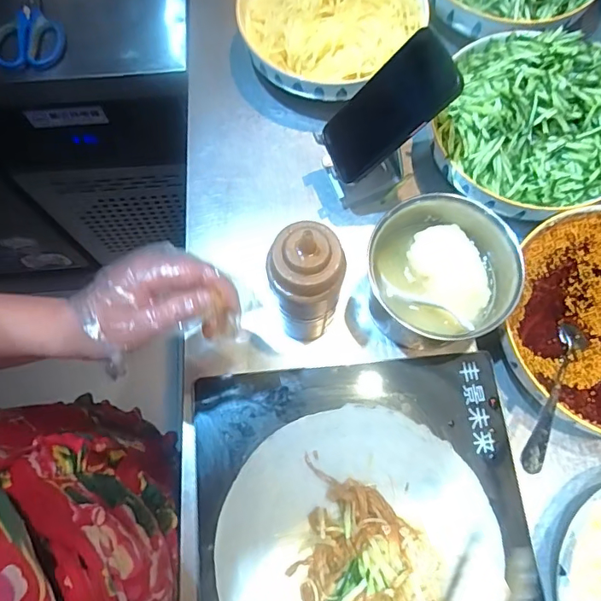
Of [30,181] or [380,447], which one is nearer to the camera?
[380,447]

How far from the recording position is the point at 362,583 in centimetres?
39.4

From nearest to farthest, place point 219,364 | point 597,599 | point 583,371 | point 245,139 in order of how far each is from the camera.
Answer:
point 597,599 → point 583,371 → point 219,364 → point 245,139

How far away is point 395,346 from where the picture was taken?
521 mm

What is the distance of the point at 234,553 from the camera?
0.436 m

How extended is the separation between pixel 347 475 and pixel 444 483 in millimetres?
90

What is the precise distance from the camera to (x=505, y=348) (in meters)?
0.466

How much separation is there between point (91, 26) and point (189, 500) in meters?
0.606

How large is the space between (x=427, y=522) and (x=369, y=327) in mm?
195

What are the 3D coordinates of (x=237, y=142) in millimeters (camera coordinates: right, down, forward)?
(-78, -195, 607)

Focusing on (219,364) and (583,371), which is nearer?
(583,371)

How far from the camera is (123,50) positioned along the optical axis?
0.634 m

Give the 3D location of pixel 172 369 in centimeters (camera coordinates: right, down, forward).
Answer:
(-18.9, 10.1, 72.4)

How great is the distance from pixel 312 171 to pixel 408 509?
0.379 meters

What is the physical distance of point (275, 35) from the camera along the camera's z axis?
1.845 feet

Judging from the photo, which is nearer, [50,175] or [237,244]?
[237,244]

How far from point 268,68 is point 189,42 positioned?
6.38 inches

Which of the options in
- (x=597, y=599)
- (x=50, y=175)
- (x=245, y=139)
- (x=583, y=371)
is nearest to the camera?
(x=597, y=599)

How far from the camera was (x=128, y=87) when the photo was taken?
647 millimetres

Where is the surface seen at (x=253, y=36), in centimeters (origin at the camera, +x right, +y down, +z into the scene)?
(-5.6, -32.0, 59.5)

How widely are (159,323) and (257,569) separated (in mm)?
248

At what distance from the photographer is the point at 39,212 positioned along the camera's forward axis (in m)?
0.954

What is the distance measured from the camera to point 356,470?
45.7cm
